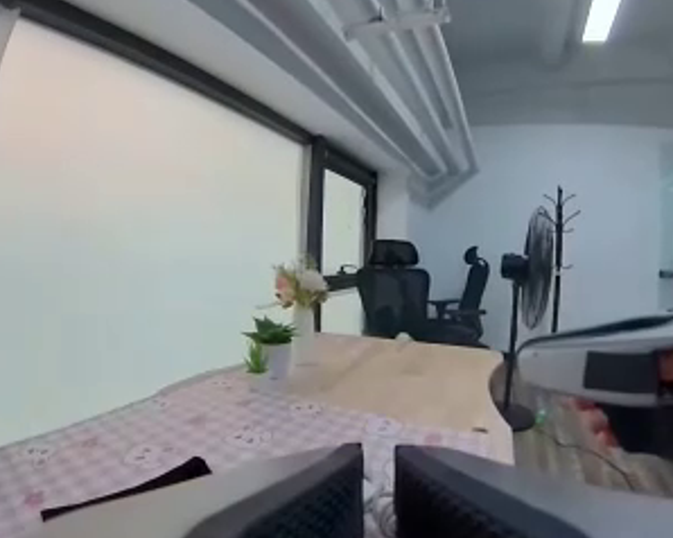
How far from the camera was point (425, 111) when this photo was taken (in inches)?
82.08

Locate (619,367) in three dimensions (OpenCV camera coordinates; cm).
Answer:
(12.0, 4.2, 11.2)

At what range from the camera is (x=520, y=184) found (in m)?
3.244

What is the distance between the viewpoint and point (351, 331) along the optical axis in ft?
8.767

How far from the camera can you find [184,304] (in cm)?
132.0

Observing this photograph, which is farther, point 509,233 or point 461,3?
point 509,233

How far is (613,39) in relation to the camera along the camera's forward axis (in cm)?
252.7

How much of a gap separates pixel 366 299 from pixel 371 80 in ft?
4.307

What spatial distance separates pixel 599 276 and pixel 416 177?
213.2 cm

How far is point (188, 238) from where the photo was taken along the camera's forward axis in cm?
134.0

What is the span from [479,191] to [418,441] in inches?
133.90

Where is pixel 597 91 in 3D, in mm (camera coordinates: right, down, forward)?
(2800, -2013, 2861)

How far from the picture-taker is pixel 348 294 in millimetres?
2602

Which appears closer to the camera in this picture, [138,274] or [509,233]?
[138,274]

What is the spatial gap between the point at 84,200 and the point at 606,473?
2549 millimetres

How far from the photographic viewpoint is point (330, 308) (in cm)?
238.2

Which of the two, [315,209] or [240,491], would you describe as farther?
[315,209]
